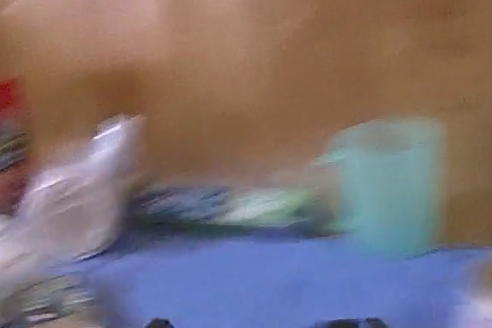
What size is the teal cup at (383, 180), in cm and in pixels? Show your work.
Real size ≈ 11.5 cm
Edge pixels: (383, 118), (383, 254)
Size in pixels = 254 − 118 = 136 px
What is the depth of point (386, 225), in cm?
44.4
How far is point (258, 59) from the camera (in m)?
0.555
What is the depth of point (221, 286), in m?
0.444
